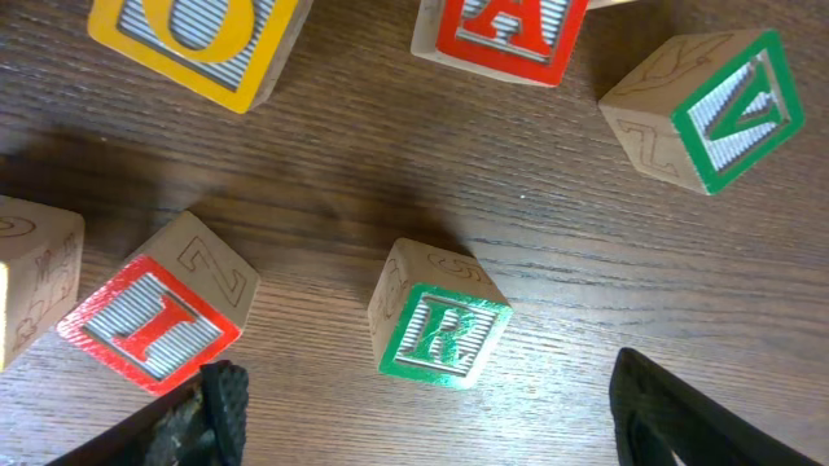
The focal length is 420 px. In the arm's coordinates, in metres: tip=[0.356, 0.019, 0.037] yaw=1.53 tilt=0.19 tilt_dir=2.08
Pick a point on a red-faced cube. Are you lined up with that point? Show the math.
Red-faced cube: pixel (162, 317)
Where the gripper would land: (400, 336)
Error right in the image ~ -0.056 m
Error up in the image ~ 0.011 m
Image right, in the arm's axes = (cos(yaw), sin(yaw)) = (cos(1.53), sin(1.53)) = (0.041, 0.999)
Image up, in the arm's axes = (-sin(yaw), cos(yaw)) = (-0.999, 0.041)
Move = error right * image right + error up * image up = -0.056 * (0.041, 0.999) + 0.011 * (-0.999, 0.041) = (-0.013, -0.055) m
Goal = tip + move = (0.356, 0.019) + (-0.013, -0.055) = (0.343, -0.036) m
Distance to move = sqrt((-0.013)**2 + (-0.055)**2) = 0.057 m
Lined up (within 0.02 m)? 0.057 >= 0.02, so no
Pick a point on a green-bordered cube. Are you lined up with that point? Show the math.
Green-bordered cube: pixel (704, 110)
Where the gripper would land: (400, 336)
Error right in the image ~ 0.075 m
Error up in the image ~ 0.058 m
Image right, in the arm's axes = (cos(yaw), sin(yaw)) = (cos(1.53), sin(1.53)) = (0.041, 0.999)
Image up, in the arm's axes = (-sin(yaw), cos(yaw)) = (-0.999, 0.041)
Move = error right * image right + error up * image up = 0.075 * (0.041, 0.999) + 0.058 * (-0.999, 0.041) = (-0.055, 0.077) m
Goal = tip + move = (0.356, 0.019) + (-0.055, 0.077) = (0.301, 0.096) m
Distance to move = sqrt((-0.055)**2 + 0.077**2) = 0.095 m
Lined up (within 0.02 m)? 0.095 >= 0.02, so no
